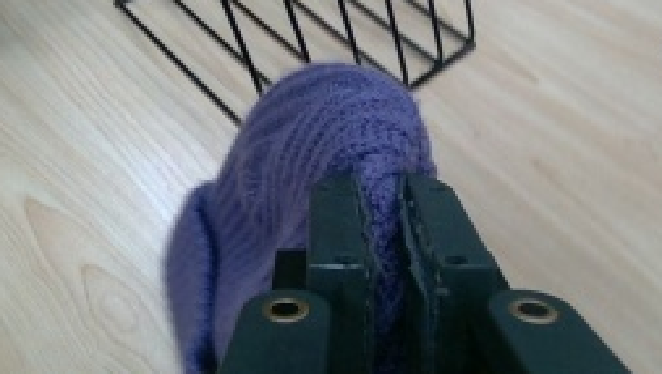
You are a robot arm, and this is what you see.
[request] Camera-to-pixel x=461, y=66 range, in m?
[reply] around 0.367 m
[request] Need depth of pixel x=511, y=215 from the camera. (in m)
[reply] around 0.309 m
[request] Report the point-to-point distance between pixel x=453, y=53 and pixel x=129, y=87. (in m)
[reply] around 0.207 m
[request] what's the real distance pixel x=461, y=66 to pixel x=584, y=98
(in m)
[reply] around 0.078 m
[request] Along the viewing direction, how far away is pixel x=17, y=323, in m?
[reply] around 0.271 m
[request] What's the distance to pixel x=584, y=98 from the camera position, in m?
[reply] around 0.355 m
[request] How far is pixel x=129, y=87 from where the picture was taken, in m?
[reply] around 0.351 m
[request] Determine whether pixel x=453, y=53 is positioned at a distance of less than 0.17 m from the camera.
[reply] no
